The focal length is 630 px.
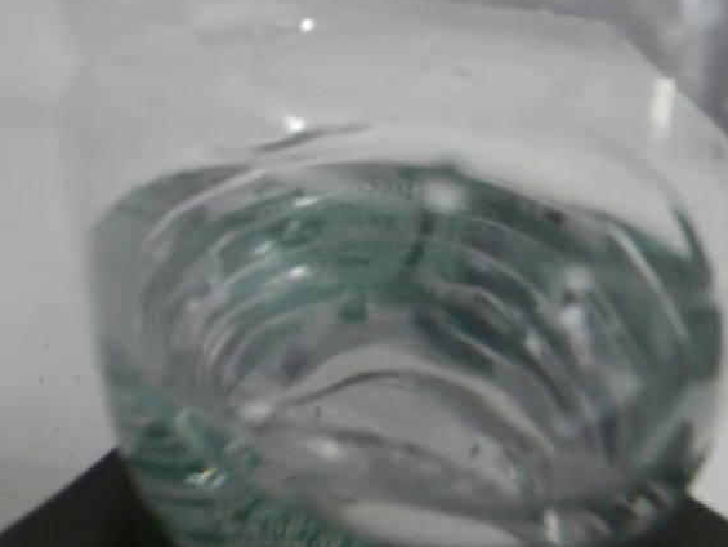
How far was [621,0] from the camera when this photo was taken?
0.582 m

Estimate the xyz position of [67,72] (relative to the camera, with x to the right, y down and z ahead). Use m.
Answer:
(-0.156, -0.106, 0.328)

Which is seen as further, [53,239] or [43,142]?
[43,142]

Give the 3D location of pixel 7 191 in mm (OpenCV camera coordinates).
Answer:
(-131, -30, 230)

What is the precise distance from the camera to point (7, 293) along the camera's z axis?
7.42 inches

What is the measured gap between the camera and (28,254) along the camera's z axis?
8.03 inches

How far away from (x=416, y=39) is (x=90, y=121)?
272mm

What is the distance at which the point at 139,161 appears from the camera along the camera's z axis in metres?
0.263

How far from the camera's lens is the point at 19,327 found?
17.8 centimetres

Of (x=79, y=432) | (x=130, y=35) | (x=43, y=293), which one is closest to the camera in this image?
(x=79, y=432)

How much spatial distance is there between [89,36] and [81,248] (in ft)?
0.740

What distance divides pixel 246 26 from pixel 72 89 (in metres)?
0.167

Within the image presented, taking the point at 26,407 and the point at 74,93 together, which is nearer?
the point at 26,407

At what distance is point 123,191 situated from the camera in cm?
24.3

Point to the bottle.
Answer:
(412, 338)

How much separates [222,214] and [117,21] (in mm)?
252

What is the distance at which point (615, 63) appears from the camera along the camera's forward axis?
0.493m

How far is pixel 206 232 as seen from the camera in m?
0.225
